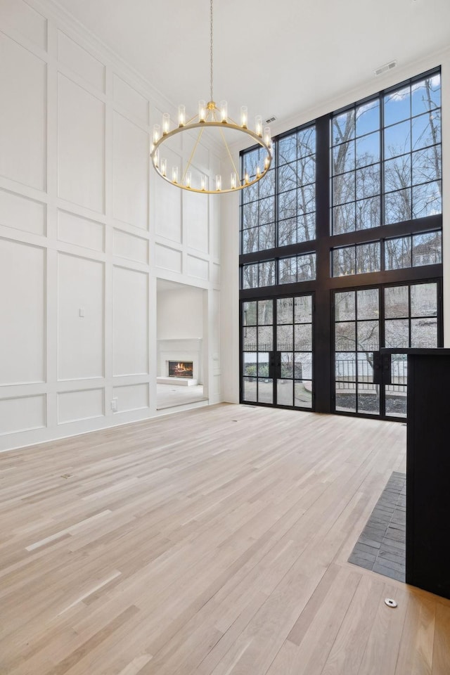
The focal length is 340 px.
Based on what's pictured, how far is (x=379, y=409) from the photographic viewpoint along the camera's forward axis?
19.1ft

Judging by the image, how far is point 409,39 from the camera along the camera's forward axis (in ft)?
17.4

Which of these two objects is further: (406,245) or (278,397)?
(278,397)

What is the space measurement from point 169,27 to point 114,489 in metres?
6.19

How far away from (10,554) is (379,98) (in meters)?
8.04

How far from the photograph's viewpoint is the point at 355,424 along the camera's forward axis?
5.52 m

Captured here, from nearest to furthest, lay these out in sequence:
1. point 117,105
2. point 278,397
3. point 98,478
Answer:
point 98,478
point 117,105
point 278,397

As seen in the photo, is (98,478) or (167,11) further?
(167,11)

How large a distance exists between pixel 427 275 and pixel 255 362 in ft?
11.6

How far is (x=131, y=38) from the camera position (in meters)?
5.19

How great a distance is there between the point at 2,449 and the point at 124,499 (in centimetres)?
227

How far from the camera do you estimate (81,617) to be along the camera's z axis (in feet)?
5.09

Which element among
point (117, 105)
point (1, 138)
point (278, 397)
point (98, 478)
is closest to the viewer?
point (98, 478)

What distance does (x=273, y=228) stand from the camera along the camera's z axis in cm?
721

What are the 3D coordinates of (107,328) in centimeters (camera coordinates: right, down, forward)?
(-182, -15, 532)

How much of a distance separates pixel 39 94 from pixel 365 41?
4.92 metres

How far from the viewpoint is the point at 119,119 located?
564 cm

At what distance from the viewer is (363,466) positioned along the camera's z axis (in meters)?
3.58

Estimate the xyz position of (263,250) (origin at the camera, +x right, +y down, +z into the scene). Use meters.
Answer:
(0.81, -1.84, 7.28)

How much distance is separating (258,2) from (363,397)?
20.0ft

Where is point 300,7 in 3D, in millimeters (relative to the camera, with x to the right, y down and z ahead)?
(1052, -4593, 4781)

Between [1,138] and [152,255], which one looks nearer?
[1,138]

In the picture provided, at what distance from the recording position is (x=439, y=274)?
5.31 meters
